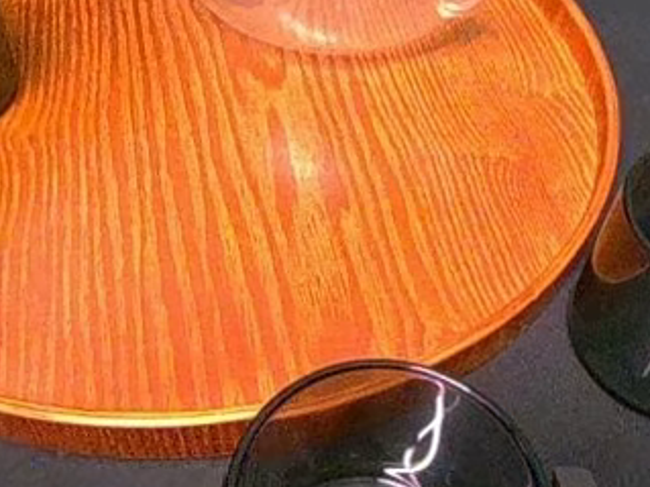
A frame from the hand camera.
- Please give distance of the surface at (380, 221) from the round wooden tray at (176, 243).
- Taking depth into account, the surface at (380, 221) and the round wooden tray at (176, 243) are 0.070 meters apart.
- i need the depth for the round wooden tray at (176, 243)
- In this image, the depth of the round wooden tray at (176, 243) is roughly 0.271 meters.
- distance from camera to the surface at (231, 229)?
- The camera sees the surface at (231, 229) at a depth of 0.276 meters.
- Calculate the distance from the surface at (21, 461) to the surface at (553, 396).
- The surface at (21, 461) and the surface at (553, 396) are 0.154 meters apart.
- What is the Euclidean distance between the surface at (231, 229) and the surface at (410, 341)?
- The distance separating the surface at (231, 229) and the surface at (410, 341) is roughly 0.074 meters.
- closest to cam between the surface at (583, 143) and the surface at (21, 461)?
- Comparing the surface at (583, 143) with the surface at (21, 461), the nearer to the camera is the surface at (21, 461).
